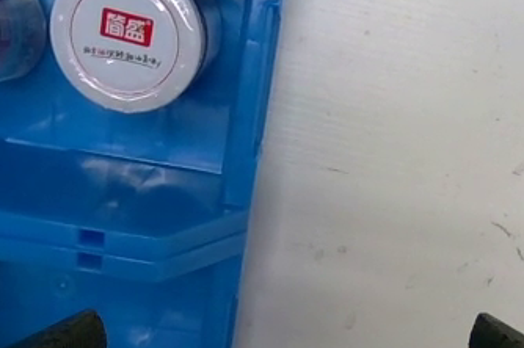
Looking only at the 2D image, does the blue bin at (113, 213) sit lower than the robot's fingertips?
No
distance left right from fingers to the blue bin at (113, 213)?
Left: 0.087 m
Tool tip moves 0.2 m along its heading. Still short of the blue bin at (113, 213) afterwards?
No
